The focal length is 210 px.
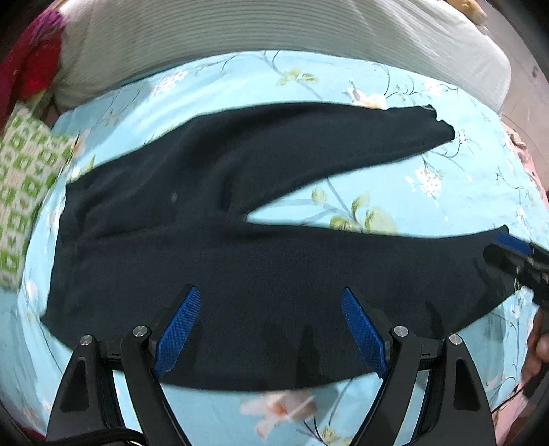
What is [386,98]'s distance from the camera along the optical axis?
1.115 ft

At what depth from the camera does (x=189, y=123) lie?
265 millimetres

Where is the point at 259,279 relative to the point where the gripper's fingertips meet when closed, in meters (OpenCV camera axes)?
(-0.011, 0.014, 0.073)

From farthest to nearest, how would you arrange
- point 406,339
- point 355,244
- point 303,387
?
point 355,244, point 303,387, point 406,339

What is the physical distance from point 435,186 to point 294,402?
366 millimetres

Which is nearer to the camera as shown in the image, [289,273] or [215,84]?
[289,273]

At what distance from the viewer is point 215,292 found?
7.90 inches

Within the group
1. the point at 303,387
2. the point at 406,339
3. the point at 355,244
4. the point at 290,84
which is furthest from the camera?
the point at 290,84

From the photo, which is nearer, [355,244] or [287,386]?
[287,386]

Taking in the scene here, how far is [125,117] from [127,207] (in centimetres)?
26.0

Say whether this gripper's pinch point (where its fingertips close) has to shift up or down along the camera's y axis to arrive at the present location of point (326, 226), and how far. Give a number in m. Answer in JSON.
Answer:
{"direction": "up", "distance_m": 0.037}

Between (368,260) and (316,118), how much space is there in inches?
8.65

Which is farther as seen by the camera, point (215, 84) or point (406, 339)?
point (215, 84)

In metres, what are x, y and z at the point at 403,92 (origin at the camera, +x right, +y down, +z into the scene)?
(0.317, -0.330, 0.357)

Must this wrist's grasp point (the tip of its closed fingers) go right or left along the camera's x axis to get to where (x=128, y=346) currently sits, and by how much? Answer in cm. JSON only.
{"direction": "left", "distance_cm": 5.7}

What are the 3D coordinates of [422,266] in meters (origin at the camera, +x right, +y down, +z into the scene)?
(0.181, 0.045, 0.203)

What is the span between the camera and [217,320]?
0.622 ft

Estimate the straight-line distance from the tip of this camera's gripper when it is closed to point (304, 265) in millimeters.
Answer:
84

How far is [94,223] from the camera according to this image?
0.220m

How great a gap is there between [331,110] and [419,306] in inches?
12.25

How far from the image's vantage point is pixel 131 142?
0.303 m

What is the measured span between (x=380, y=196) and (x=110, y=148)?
48.0 cm

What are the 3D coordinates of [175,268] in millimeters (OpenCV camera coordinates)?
(-102, 42, 206)

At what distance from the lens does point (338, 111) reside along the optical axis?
0.299 metres

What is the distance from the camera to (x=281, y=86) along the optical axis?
0.320 m

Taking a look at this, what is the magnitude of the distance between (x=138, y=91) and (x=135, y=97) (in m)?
0.022

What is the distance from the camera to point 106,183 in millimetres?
247
